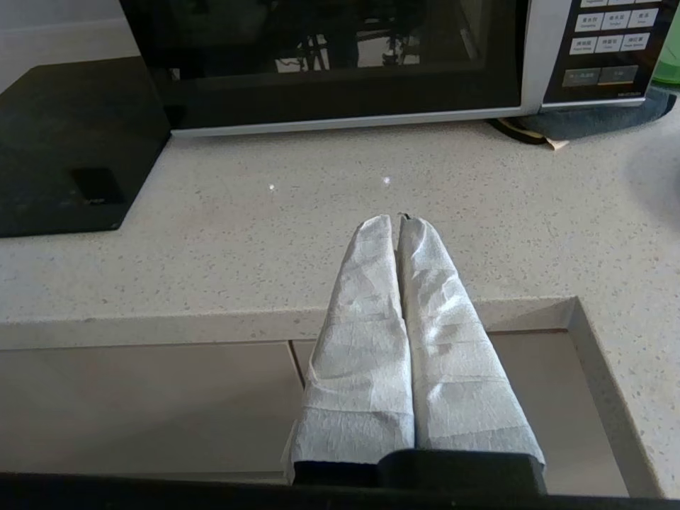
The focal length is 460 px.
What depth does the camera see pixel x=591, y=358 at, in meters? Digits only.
0.303
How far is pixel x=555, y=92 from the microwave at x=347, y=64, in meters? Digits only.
0.208
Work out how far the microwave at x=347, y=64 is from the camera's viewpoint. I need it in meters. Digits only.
0.446
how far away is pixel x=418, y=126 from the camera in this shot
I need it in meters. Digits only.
0.492
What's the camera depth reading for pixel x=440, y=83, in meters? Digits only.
0.454
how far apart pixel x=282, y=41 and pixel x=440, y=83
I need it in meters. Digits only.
0.159
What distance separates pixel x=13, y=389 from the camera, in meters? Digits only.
0.450
